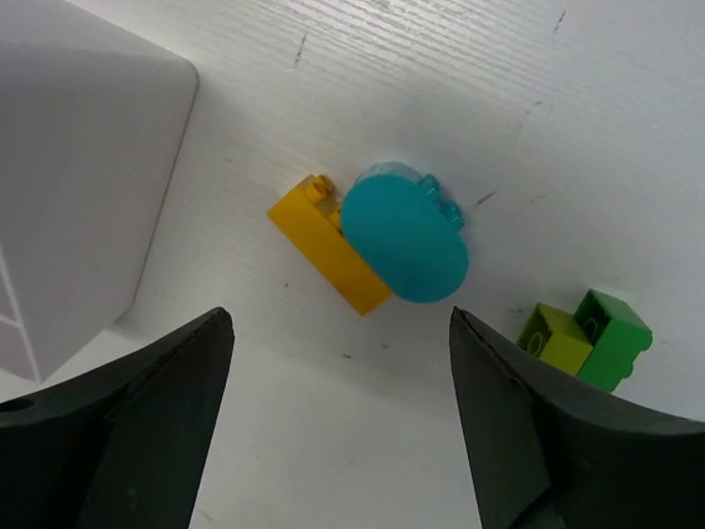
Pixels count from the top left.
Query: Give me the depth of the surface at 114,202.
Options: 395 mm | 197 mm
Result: 197 mm
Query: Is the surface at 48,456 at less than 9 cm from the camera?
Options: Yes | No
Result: Yes
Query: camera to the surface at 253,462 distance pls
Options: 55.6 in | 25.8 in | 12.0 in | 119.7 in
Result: 12.0 in
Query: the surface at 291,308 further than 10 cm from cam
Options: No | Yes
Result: Yes
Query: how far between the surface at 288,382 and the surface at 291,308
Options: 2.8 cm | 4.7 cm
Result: 4.7 cm
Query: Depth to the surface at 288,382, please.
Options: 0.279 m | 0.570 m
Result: 0.279 m
